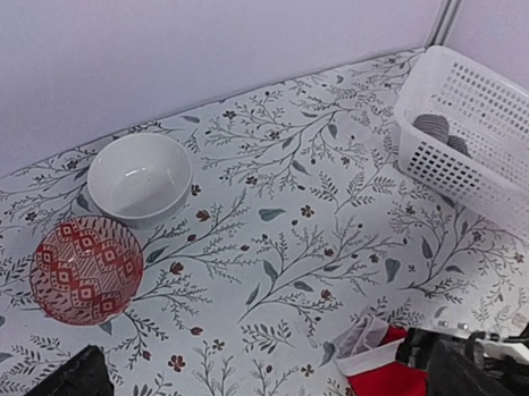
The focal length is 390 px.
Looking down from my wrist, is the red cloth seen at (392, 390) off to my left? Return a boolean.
False

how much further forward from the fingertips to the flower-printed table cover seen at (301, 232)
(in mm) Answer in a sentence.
The gripper's remaining advance to be level with the flower-printed table cover seen at (301, 232) is 319 millimeters.

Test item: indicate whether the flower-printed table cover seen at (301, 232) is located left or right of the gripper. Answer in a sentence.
Measured against the claw, the flower-printed table cover seen at (301, 232) lies right.

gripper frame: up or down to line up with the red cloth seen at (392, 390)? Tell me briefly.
Go down.

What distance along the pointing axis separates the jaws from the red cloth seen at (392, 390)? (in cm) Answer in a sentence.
In the pointing direction, the distance still to close between the jaws and the red cloth seen at (392, 390) is 14 centimeters.

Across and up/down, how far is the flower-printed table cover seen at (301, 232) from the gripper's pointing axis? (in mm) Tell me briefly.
Shift 39 millimeters right and 167 millimeters down.

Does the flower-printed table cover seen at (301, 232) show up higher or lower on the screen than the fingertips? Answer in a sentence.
The flower-printed table cover seen at (301, 232) is higher in the photo.

